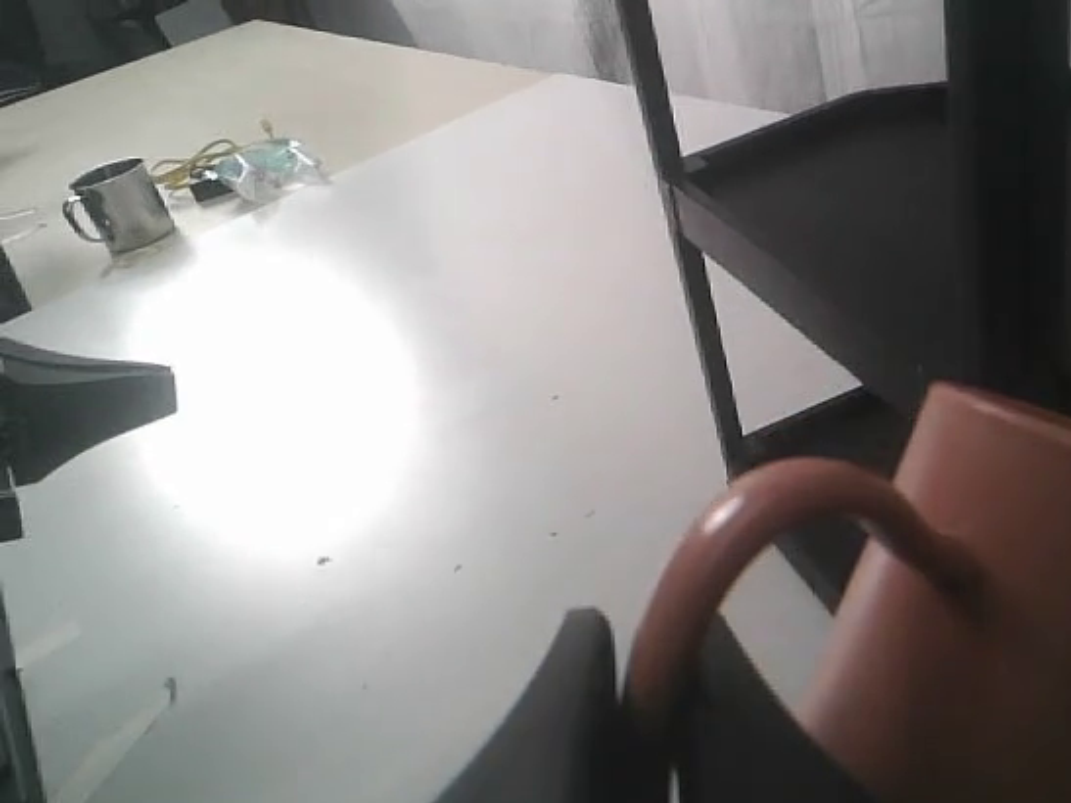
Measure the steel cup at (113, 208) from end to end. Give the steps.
Physical size ~ 11.3 cm
Edge pixels: (94, 169), (134, 250)
Apparent size = sqrt((134 - 94)**2 + (250 - 169)**2) = 90 px
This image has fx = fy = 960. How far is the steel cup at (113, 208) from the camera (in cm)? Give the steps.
Depth = focal length * physical size / apparent size = 960 * 11.3 / 90 = 120.5 cm
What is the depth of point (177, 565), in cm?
59.7
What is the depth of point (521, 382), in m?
0.688
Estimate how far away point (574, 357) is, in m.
0.700
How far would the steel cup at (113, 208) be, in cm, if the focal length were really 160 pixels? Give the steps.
Depth = focal length * physical size / apparent size = 160 * 11.3 / 90 = 20.1 cm
